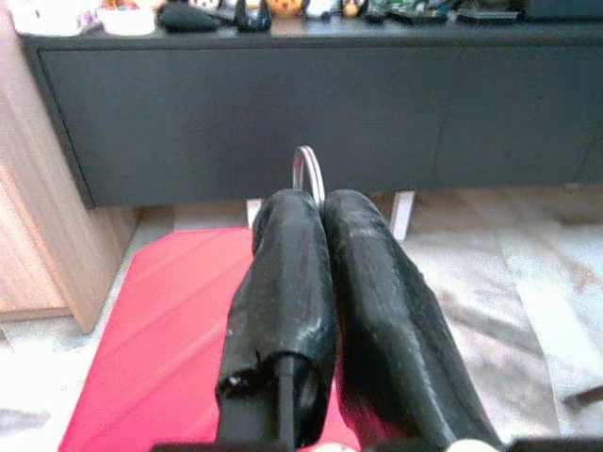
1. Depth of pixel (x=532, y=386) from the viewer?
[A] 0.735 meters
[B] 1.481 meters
A
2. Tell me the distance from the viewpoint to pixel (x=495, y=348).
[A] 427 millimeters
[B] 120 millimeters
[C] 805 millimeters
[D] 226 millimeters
C
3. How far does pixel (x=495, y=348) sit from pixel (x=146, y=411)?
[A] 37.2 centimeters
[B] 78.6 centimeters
B
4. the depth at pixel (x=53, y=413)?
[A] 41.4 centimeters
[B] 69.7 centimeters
B
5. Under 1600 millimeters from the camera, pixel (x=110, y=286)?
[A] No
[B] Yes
B
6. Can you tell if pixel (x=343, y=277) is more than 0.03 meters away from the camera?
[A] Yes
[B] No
A
